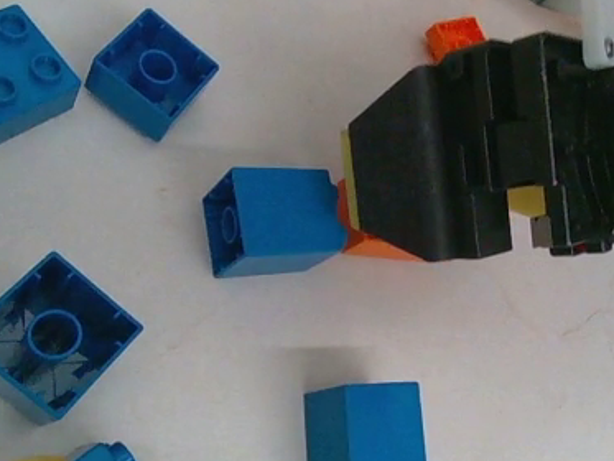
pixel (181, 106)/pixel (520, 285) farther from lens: Pixel (520, 285)
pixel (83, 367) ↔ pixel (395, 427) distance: 10 cm
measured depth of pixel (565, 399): 30 cm
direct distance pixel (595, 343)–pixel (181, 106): 24 cm
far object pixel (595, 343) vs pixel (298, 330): Pixel (595, 343)
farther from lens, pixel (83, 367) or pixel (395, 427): Pixel (395, 427)
